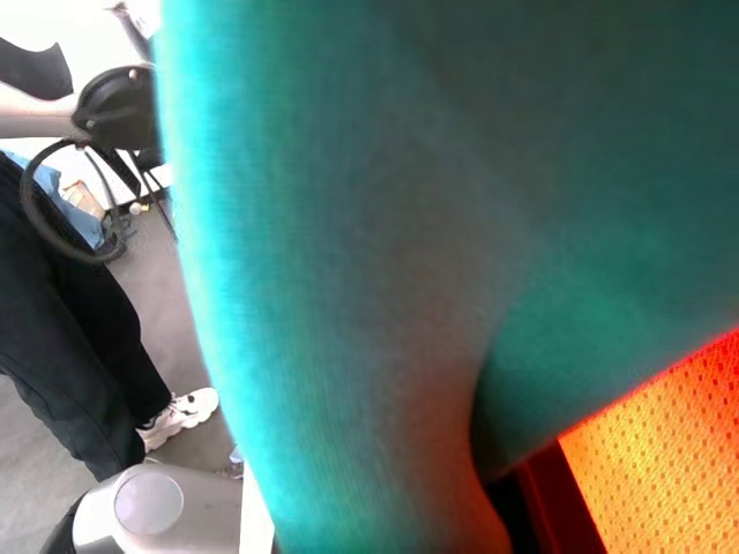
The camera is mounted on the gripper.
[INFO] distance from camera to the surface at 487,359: 2.5 in.
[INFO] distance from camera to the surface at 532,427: 2.6 in.
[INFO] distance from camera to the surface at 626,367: 2.5 in.
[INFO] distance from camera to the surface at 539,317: 2.4 in.
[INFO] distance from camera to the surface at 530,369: 2.5 in.
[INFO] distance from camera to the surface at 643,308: 2.4 in.
